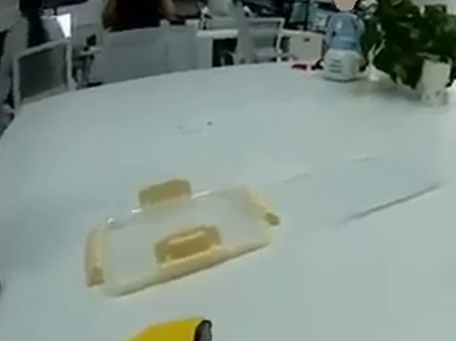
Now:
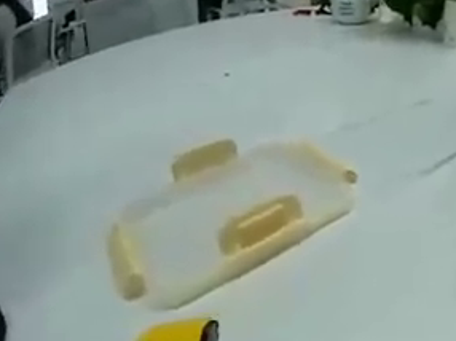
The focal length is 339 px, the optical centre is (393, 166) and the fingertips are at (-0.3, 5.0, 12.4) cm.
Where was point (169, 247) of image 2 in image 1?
[126, 253]
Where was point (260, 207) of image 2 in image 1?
[187, 232]
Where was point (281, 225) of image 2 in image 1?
[204, 248]
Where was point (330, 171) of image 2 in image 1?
[257, 212]
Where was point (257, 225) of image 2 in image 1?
[183, 244]
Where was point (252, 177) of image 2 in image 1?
[195, 210]
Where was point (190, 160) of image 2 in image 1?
[152, 191]
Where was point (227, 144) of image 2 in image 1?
[182, 183]
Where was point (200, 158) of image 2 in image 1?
[160, 191]
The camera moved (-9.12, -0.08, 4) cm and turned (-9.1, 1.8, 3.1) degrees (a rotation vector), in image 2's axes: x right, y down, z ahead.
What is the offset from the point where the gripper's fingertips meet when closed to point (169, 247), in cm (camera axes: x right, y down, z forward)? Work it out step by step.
Same point in image 1: (126, 253)
Lens distortion: too large to triangulate
Depth ~ 19.5 cm
Right of the camera ~ -15.8 cm
Down from the camera ~ 5.7 cm
From the fingertips = (right, down, depth) - fingertips = (-15.8, 5.7, 19.5) - (-0.3, 5.0, 12.4) = (-15.5, 0.7, 7.1) cm
If I closed now, would that point be between the fingertips? no
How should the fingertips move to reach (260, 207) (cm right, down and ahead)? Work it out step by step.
Same point in image 1: (187, 232)
Lens distortion: too large to triangulate
Depth ~ 19.5 cm
Right of the camera ~ -8.2 cm
Down from the camera ~ 2.5 cm
From the fingertips = (right, down, depth) - fingertips = (-8.2, 2.5, 19.5) - (-0.3, 5.0, 12.4) = (-7.9, -2.5, 7.1) cm
If I closed now, would that point be between the fingertips? no
